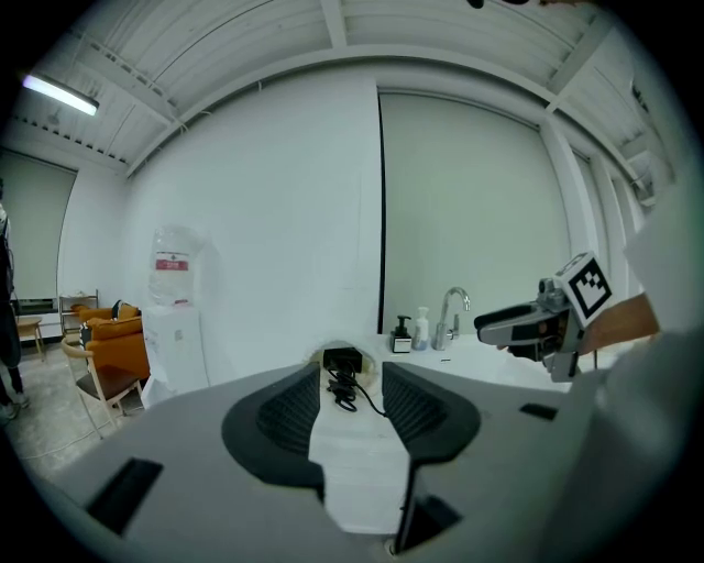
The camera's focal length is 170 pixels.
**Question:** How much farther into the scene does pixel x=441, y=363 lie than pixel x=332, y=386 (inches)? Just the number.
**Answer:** 7.2

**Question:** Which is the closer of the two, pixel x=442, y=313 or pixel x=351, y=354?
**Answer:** pixel x=351, y=354

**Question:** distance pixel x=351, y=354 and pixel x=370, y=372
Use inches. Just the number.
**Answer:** 2.8

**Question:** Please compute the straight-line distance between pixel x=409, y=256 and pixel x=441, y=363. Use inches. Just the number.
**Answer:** 21.3

